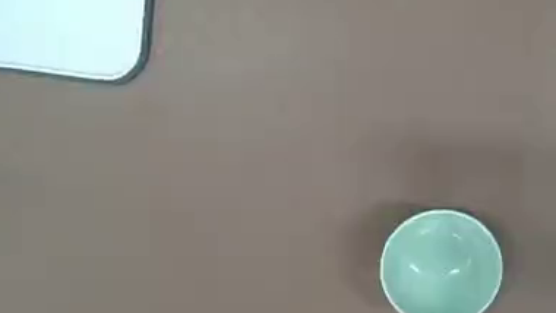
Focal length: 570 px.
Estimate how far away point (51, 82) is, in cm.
59.6
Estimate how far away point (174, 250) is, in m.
0.62
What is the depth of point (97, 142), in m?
0.60
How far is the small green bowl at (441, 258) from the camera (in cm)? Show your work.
Physical size ≈ 12.1 cm
Edges: (381, 269), (502, 269)
Size in the image = 502 - 381 = 121 px
Distance = focal length × physical size / size in the image = 570 × 12.1 / 121 = 57.0 cm
